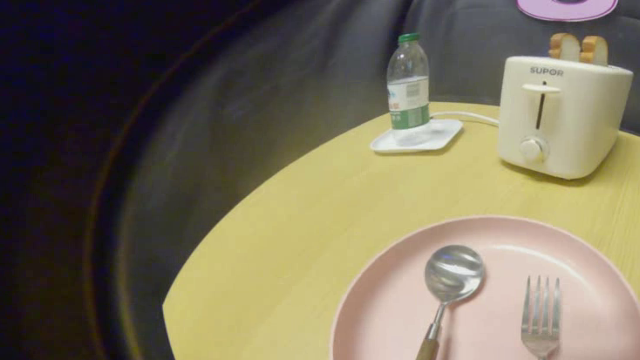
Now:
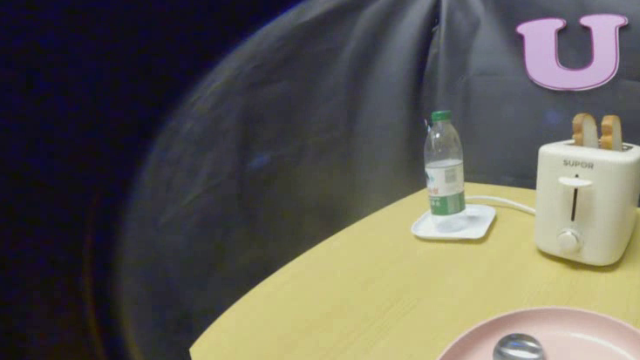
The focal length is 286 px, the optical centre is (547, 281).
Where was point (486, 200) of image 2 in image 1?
[455, 115]
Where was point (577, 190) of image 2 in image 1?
[544, 96]
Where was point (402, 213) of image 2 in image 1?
[366, 133]
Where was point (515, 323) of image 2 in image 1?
[457, 234]
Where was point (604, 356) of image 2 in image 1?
[555, 278]
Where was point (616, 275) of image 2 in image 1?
[583, 191]
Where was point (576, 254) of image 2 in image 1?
[540, 164]
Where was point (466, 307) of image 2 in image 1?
[410, 220]
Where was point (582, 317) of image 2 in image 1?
[534, 232]
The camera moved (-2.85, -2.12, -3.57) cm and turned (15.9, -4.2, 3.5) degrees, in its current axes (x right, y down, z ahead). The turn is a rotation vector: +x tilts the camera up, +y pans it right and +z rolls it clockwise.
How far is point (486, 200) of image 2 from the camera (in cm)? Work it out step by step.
Same point in image 1: (455, 115)
Lens distortion: too large to triangulate
Depth by eye ≈ 58.9 cm
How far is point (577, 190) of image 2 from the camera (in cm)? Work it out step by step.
Same point in image 1: (544, 96)
Lens distortion: too large to triangulate
Depth by eye ≈ 31.7 cm
